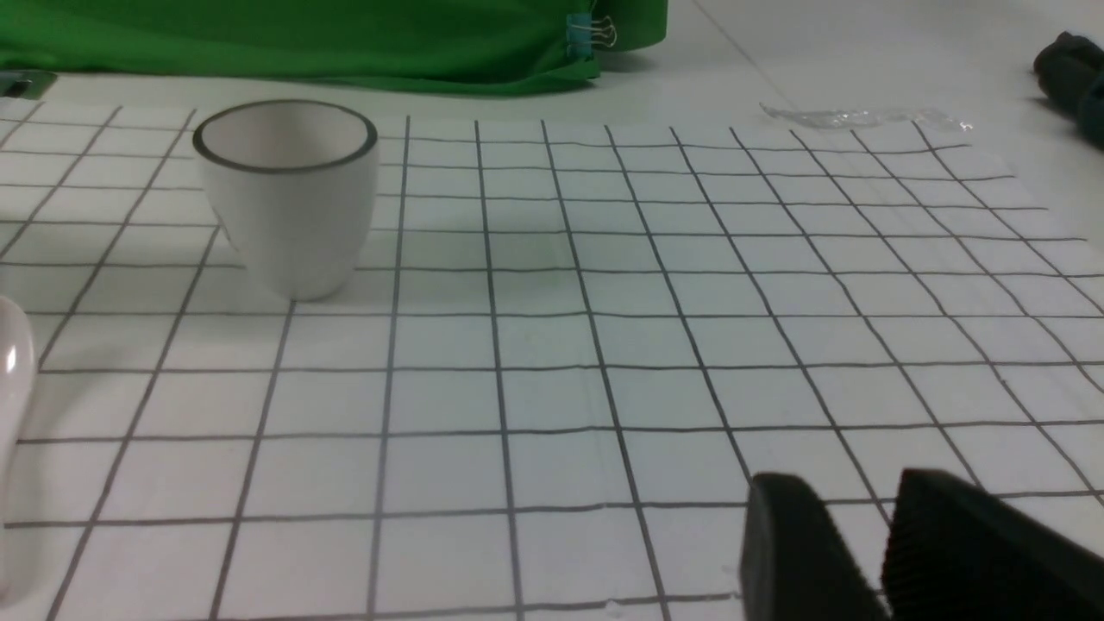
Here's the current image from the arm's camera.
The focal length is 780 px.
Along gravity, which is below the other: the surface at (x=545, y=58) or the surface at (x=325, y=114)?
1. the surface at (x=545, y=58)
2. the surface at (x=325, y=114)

1

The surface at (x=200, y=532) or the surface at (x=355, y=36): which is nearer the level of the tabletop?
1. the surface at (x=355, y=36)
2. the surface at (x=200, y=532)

2

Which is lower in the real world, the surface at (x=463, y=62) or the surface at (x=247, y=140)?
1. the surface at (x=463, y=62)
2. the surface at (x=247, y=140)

1

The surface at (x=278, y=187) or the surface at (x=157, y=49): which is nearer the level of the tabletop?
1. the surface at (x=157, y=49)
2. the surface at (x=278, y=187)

1

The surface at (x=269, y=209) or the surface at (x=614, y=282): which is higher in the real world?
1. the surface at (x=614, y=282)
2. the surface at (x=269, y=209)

2

